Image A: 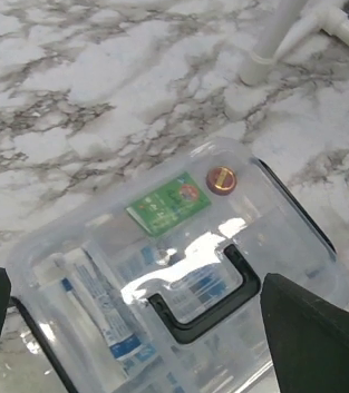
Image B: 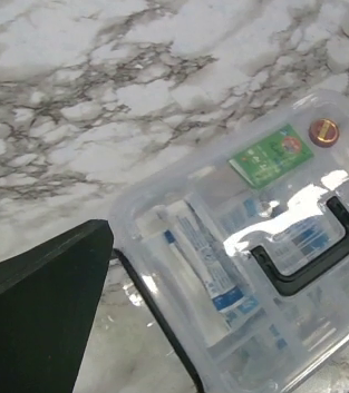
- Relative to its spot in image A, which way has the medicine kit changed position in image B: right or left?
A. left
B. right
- B. right
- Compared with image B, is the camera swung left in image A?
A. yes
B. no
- B. no
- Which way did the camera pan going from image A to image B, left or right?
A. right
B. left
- B. left
